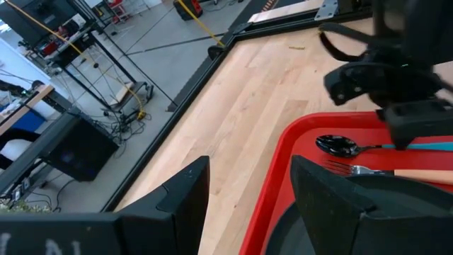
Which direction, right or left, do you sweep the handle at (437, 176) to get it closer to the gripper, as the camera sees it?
left
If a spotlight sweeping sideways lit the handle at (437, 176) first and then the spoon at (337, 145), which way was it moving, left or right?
left
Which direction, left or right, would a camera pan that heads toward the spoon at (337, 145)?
right
